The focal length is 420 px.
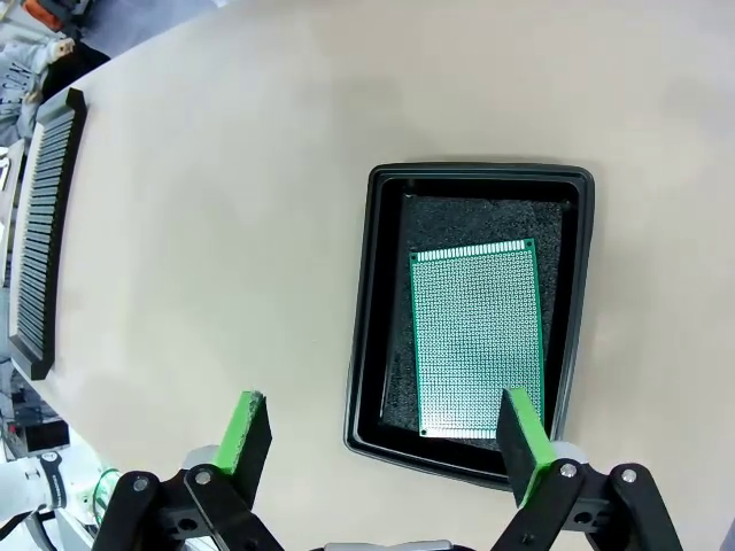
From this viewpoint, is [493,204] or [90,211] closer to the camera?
[493,204]

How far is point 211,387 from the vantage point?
35.8 centimetres

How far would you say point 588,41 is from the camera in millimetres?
221

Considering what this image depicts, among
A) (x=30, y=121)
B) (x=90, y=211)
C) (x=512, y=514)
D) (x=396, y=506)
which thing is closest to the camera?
(x=512, y=514)

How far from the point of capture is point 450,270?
25.5cm

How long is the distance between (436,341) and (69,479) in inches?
33.57

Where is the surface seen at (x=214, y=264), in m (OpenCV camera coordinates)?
(-0.142, -0.017, 0.360)

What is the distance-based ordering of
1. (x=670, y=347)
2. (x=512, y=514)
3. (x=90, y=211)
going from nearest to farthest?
(x=670, y=347)
(x=512, y=514)
(x=90, y=211)

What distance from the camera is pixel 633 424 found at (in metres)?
0.206

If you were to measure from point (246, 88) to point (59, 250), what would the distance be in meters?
0.441

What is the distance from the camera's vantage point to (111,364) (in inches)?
17.47

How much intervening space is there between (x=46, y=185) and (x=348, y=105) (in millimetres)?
591

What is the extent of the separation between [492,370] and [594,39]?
23.6cm

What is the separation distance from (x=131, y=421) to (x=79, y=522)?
0.700m

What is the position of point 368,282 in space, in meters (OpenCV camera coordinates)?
(-0.001, 0.000, 0.260)

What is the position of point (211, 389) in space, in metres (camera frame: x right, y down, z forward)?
(-0.147, 0.099, 0.358)

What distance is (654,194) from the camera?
0.206m

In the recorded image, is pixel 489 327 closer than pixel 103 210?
Yes

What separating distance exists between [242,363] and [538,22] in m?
0.359

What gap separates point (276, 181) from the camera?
1.086ft

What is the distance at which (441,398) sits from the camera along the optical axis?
9.97 inches

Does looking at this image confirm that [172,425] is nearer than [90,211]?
Yes

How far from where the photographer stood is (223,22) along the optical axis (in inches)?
15.04
